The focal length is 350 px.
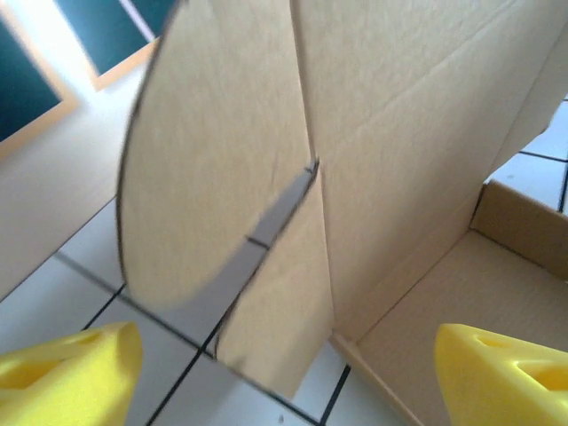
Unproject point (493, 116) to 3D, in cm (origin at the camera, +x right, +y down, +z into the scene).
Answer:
(9.6, -4.5, 15.8)

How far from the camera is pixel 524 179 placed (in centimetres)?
31.3

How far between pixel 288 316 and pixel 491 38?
4.30 inches

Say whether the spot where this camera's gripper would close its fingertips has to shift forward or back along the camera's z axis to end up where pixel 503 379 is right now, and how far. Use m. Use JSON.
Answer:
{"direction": "back", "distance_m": 0.027}

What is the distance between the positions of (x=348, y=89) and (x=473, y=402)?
7.3 cm

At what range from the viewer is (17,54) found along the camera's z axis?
27.4 cm

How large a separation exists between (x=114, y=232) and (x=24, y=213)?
7.7 cm

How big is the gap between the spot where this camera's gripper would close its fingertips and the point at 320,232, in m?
0.03

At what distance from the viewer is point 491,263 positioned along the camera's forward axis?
267mm

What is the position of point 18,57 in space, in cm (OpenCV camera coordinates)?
(-20.8, -12.4, 27.4)

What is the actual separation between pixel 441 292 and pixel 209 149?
0.25 m

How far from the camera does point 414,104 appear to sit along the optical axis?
0.10 meters

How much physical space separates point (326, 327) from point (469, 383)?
100mm

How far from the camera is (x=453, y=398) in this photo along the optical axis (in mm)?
84

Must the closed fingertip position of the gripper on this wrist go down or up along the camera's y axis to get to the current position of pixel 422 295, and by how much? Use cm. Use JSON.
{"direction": "down", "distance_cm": 2.5}

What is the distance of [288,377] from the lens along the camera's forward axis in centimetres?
15.3

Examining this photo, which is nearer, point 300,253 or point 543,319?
point 300,253

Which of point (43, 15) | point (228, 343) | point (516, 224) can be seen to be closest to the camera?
point (228, 343)

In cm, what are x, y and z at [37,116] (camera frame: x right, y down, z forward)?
(-21.0, -8.4, 29.8)

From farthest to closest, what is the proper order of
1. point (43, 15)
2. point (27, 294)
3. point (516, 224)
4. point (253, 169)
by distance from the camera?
point (27, 294) > point (43, 15) > point (516, 224) > point (253, 169)

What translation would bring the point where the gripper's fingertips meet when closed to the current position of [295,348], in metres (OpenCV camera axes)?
(0.004, 0.019, 0.046)

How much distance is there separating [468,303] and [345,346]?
11.0cm

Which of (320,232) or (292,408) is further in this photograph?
(292,408)

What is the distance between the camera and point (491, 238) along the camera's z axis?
0.915ft

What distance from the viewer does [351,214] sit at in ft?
0.36

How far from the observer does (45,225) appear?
33.2 centimetres
